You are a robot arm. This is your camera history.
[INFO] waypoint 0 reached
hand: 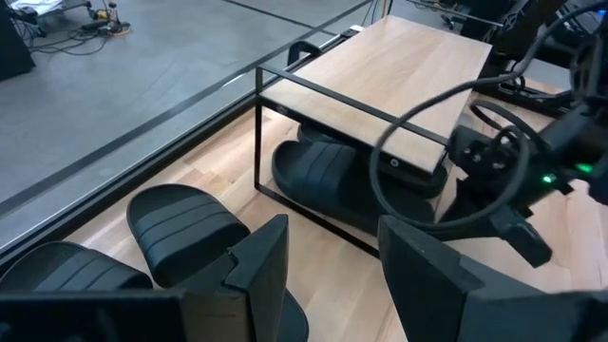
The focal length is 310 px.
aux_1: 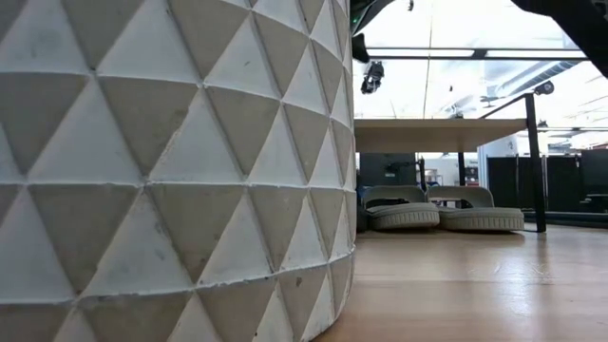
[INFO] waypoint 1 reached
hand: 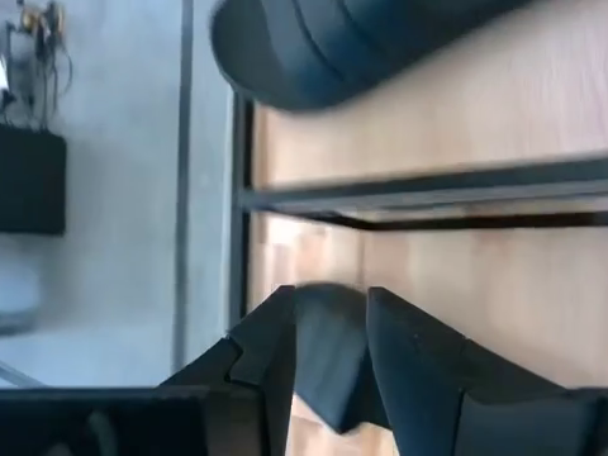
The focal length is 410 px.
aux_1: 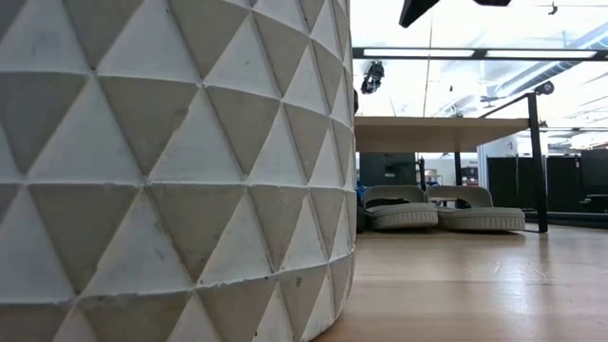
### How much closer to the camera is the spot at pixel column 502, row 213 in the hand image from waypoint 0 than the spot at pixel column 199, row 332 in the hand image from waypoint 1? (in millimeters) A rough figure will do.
1439 millimeters.

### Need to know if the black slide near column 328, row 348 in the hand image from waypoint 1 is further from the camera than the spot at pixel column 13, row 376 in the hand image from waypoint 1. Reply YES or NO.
NO.

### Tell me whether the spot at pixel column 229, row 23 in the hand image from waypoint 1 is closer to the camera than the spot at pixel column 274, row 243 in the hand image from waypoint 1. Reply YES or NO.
YES.

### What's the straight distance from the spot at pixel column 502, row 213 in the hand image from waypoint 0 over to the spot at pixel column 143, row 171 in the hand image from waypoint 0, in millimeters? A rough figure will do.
About 427 millimeters.

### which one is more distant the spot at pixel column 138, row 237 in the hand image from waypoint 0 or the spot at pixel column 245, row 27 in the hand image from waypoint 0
The spot at pixel column 245, row 27 in the hand image from waypoint 0.

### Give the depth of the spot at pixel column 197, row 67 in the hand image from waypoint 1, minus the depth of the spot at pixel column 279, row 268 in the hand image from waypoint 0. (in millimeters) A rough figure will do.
1765 millimeters.

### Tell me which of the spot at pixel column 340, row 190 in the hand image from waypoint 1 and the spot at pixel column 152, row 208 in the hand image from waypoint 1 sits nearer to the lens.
The spot at pixel column 340, row 190 in the hand image from waypoint 1.

